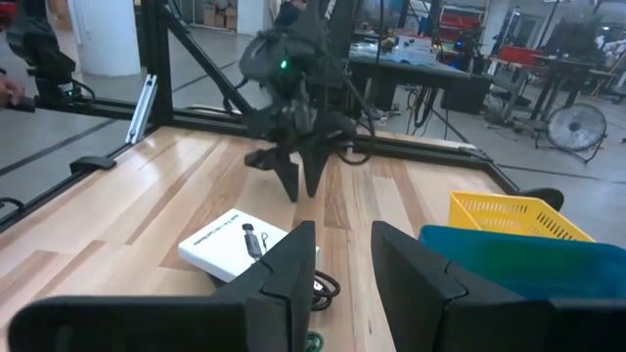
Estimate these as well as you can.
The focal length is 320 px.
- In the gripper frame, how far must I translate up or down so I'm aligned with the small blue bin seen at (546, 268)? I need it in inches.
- down 7.1 in
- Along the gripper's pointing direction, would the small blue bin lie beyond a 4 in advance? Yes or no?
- yes
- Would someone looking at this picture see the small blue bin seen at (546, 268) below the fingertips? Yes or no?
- yes
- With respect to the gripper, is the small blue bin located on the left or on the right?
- right
